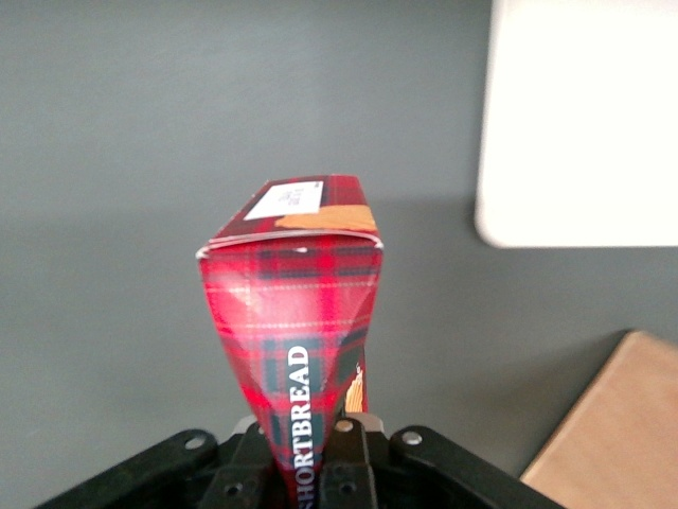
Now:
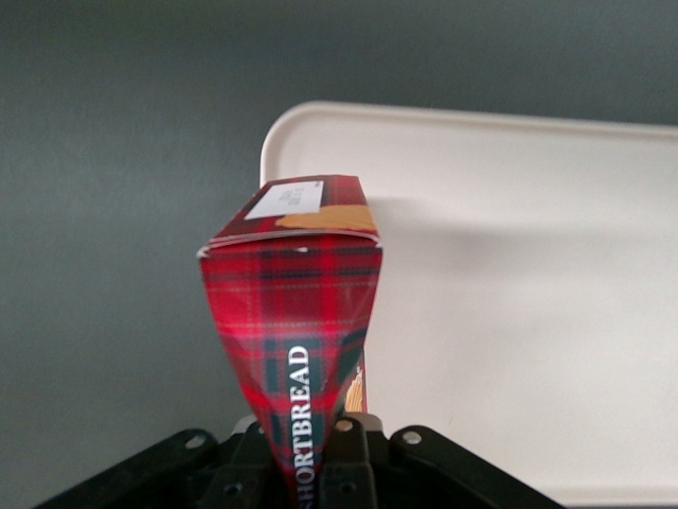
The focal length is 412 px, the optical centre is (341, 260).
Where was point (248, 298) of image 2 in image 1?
moved
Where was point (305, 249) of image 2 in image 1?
moved
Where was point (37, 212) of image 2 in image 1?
[351, 39]
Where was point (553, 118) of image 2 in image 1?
out of view
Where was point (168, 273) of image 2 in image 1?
[432, 79]
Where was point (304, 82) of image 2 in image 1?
out of view
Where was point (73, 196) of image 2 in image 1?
[374, 26]
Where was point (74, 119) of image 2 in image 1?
out of view
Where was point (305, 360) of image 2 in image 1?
moved
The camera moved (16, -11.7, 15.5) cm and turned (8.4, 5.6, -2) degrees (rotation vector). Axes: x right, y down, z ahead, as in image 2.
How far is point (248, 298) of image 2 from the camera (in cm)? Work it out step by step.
Match in image 1: it moved, so can't triangulate
Depth ≈ 8.5 cm
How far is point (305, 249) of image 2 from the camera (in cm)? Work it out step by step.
Match in image 1: it moved, so can't triangulate
Depth ≈ 8.4 cm
